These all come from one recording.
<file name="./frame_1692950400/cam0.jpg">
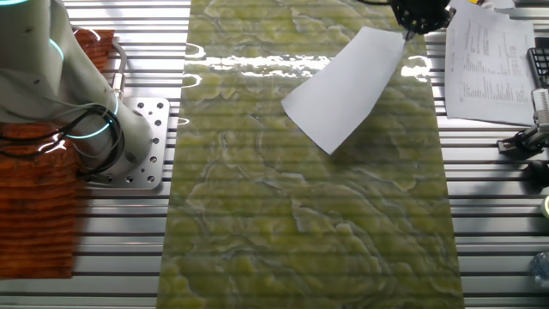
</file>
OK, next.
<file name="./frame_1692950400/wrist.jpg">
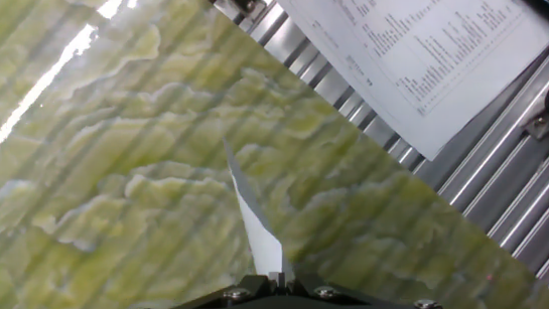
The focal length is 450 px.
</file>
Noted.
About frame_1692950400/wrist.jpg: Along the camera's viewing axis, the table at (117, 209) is 54.4 cm out.
